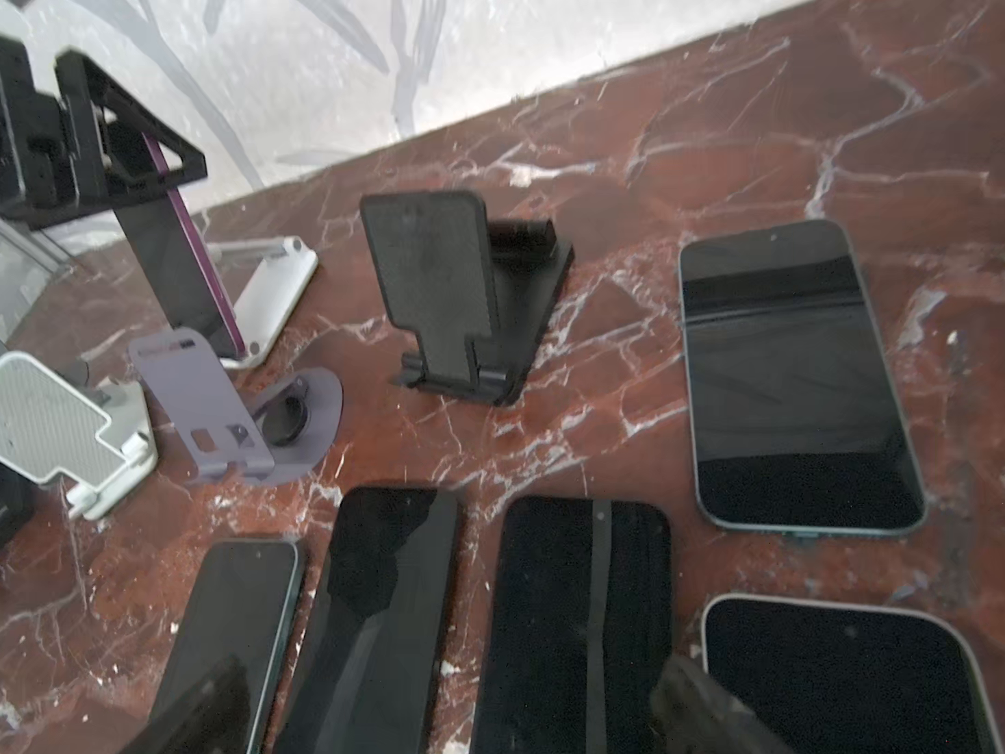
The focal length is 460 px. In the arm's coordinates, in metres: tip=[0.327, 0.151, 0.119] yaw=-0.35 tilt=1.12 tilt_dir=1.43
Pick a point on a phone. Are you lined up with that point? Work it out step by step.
Phone: at (177, 278)
Where the gripper would land if lowered vertically: (550, 713)
Gap right in the image ≈ -0.207 m
Gap up in the image ≈ 0.243 m
Image right, in the arm's axes = (cos(yaw), sin(yaw)) = (cos(-0.35), sin(-0.35)) = (0.939, -0.343)
Image up, in the arm's axes = (-sin(yaw), cos(yaw)) = (0.343, 0.939)
Move = gap right × image right + gap up × image up = -0.207 × (0.939, -0.343) + 0.243 × (0.343, 0.939) = (-0.111, 0.299) m
Goal = tip + move = (0.327, 0.151) + (-0.111, 0.299) = (0.216, 0.450) m
Length of the move = √((-0.111)² + 0.299²) = 0.319 m
Lined up (within 0.02 m)? 0.319 ≥ 0.02, so no
